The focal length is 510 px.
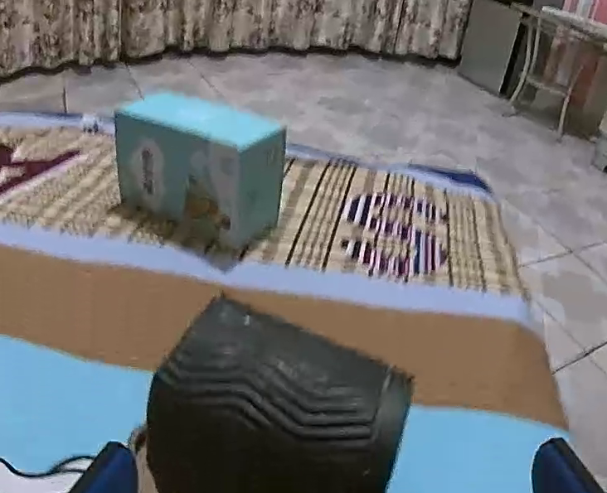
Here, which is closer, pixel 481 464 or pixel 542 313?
pixel 481 464

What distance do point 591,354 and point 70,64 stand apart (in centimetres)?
240.0

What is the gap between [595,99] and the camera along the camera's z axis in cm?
217.6

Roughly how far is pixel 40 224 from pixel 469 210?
1.053 feet

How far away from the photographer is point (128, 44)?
2168mm

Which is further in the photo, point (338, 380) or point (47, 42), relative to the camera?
point (47, 42)

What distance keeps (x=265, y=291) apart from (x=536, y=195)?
5.040ft

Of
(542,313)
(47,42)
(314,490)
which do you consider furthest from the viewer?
(47,42)

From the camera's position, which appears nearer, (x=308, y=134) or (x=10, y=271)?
(x=10, y=271)

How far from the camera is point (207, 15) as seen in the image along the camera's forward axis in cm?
227.5

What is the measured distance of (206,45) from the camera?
93.53 inches

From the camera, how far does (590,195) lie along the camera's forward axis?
1.68m

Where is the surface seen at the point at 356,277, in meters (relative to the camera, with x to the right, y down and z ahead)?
(0.031, 0.019, 0.303)

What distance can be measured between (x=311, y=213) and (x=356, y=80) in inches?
83.40

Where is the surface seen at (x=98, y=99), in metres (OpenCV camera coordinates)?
(-0.800, -0.584, 1.834)

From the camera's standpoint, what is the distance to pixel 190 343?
0.490 feet

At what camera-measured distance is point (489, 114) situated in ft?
7.34

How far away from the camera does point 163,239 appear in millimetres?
315

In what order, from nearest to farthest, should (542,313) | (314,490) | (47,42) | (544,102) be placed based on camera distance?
(314,490) → (542,313) → (47,42) → (544,102)

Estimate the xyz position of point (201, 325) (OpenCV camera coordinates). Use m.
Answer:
(-0.032, 0.024, 0.155)

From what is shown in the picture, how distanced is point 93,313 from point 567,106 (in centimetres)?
256.0

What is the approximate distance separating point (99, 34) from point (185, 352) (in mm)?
2349

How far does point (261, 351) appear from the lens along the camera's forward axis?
0.488 feet
